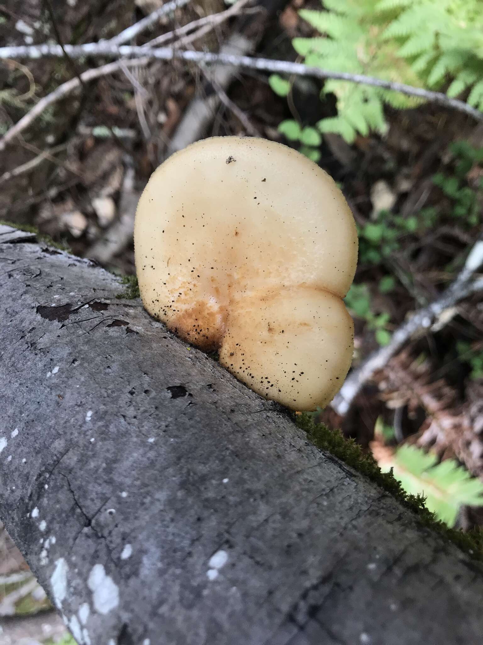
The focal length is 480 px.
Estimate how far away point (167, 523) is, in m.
0.113
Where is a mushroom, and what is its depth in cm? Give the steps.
Location: (252, 264)
Opposite edges: (188, 146), (325, 404)
Span in pixels = sqrt((325 - 188)^2 + (404 - 146)^2) = 292 px
True span: about 9.5 cm
Distance from the camera = focal length * true span / span in pixels = 480 * 9.5 / 292 = 15.6 cm
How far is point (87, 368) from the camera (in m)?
0.134
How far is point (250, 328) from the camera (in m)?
0.160
